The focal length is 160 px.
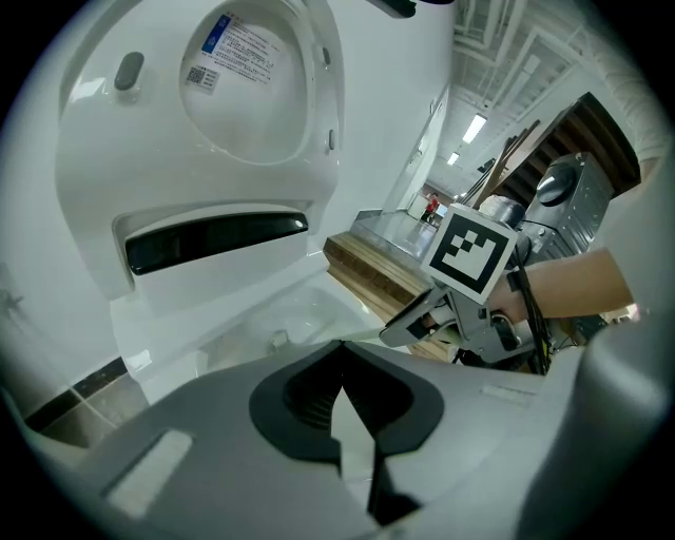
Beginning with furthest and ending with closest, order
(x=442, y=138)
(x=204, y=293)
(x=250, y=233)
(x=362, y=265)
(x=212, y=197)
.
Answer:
(x=442, y=138)
(x=362, y=265)
(x=250, y=233)
(x=204, y=293)
(x=212, y=197)

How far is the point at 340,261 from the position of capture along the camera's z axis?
1.04 metres

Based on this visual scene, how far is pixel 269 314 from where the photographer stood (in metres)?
0.35

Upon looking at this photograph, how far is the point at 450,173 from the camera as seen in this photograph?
3.12 metres

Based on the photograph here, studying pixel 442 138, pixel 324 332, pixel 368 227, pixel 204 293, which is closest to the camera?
pixel 204 293

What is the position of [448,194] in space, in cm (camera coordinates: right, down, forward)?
(275.6, -181.3, 333.9)

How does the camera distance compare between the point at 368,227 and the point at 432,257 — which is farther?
the point at 368,227

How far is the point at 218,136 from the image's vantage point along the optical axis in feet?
0.49

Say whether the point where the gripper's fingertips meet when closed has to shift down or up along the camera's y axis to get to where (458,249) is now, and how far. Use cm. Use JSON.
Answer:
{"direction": "up", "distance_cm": 6.8}

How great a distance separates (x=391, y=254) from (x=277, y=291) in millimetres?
1072

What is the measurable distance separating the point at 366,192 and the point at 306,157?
3.339 ft

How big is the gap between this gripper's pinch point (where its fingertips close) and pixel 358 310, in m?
0.23

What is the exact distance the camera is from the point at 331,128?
0.774 ft

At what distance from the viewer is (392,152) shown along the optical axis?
3.453 ft

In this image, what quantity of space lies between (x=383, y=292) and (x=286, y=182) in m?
0.88

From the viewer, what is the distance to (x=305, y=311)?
0.38 meters

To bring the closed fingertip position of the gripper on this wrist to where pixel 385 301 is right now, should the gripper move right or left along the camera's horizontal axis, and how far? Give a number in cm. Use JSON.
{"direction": "right", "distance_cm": 26.7}

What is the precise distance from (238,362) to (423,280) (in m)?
1.16

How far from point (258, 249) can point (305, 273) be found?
4.66 inches

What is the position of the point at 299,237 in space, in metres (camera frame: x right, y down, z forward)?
(-0.078, -0.057, 0.304)

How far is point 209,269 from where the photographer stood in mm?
164

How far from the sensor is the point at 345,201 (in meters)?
0.94

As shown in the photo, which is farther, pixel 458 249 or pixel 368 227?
pixel 368 227

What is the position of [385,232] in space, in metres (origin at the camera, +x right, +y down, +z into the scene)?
(0.410, -0.301, 1.357)

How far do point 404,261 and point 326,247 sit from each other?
1.962 feet

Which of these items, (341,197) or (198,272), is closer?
(198,272)

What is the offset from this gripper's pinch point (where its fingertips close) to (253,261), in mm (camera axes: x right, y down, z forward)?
(-135, -62, 110)
